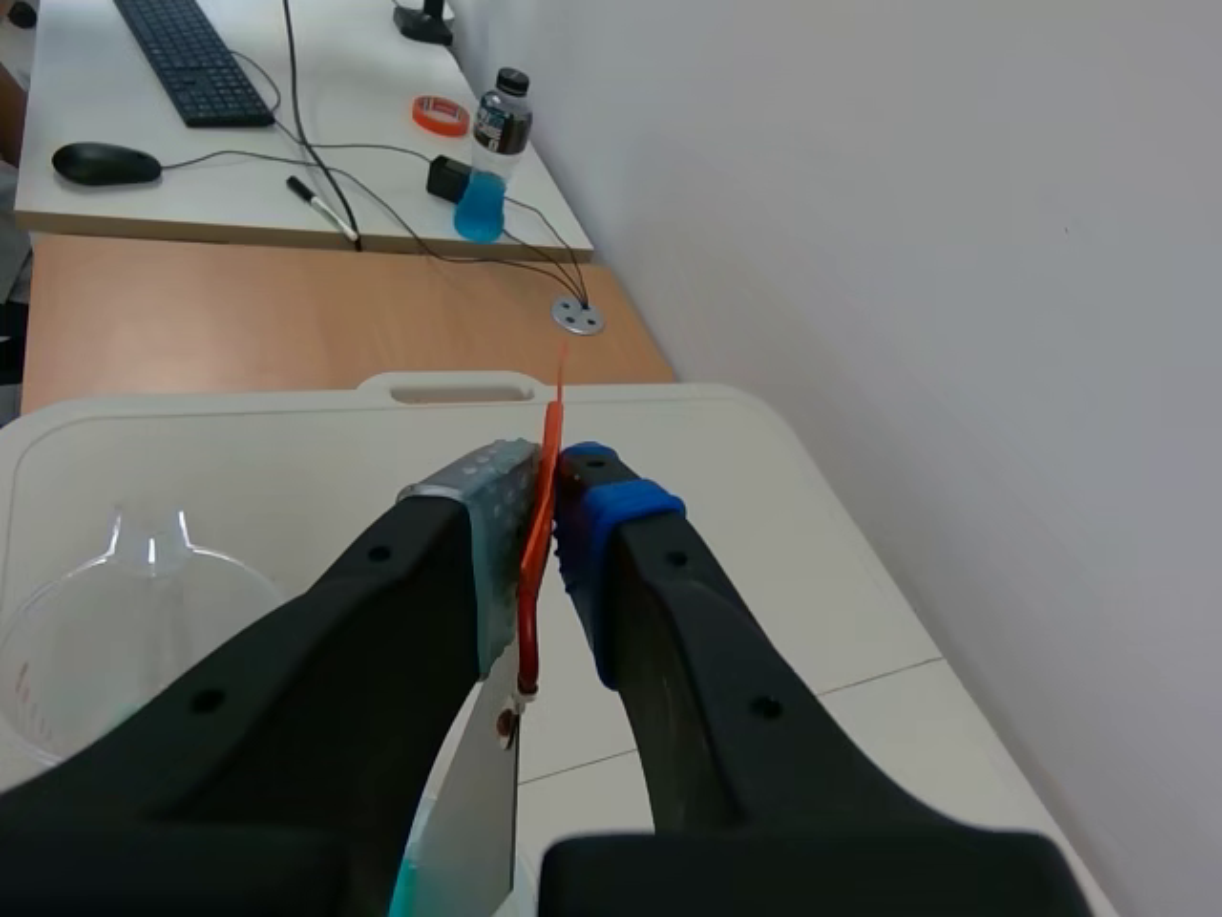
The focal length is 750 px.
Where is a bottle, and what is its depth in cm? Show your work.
Position in the image: (503, 123)
Opposite edges: (474, 239), (517, 68)
Apparent size = √((517 - 474)² + (239 - 68)²) = 176 px
Actual size ≈ 22.8 cm
Distance = focal length · actual size / apparent size = 750 · 22.8 / 176 = 97.2 cm
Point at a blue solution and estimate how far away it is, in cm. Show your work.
Position in the image: (482, 209)
Opposite edges: (478, 241), (482, 171)
Apparent size = √((482 - 478)² + (241 - 171)²) = 70 px
Actual size ≈ 9.3 cm
Distance = focal length · actual size / apparent size = 750 · 9.3 / 70 = 99.6 cm
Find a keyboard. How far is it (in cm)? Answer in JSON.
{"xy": [210, 90], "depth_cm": 102.5}
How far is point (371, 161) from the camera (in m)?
1.070
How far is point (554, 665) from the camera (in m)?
0.416
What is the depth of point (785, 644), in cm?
47.9
